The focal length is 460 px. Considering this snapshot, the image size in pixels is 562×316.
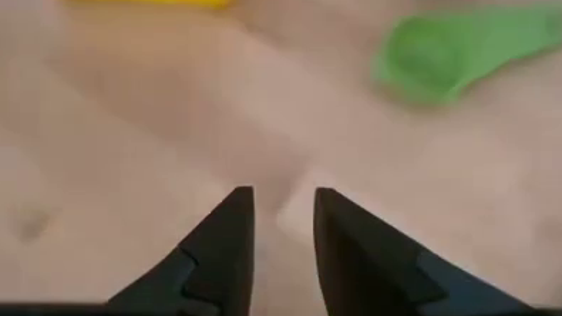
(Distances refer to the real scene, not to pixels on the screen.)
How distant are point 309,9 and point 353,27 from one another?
0.032m

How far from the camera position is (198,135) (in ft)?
0.952

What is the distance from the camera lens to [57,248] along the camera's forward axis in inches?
10.79

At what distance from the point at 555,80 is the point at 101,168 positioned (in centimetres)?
29.2

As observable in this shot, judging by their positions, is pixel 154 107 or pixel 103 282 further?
pixel 154 107

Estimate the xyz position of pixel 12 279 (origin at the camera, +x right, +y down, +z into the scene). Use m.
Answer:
(-0.162, 0.073, 0.270)

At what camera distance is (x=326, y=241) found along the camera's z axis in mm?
96

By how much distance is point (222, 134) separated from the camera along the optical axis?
29.1cm

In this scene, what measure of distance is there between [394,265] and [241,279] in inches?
0.95

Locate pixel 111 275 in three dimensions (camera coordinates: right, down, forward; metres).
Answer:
(-0.101, 0.069, 0.272)

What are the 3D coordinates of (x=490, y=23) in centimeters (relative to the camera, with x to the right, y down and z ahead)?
(12.8, -8.3, 28.8)

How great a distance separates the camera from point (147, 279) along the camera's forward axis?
0.064 m

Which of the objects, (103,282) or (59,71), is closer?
(103,282)

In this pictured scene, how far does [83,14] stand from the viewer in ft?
1.002

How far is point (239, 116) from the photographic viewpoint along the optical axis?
29.3 centimetres

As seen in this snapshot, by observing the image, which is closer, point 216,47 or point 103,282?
point 103,282

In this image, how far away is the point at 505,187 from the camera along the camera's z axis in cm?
28.7

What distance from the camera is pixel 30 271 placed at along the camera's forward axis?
27.1cm

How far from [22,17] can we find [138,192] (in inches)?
6.02

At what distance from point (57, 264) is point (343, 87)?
20.7 centimetres

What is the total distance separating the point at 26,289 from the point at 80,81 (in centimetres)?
13.3
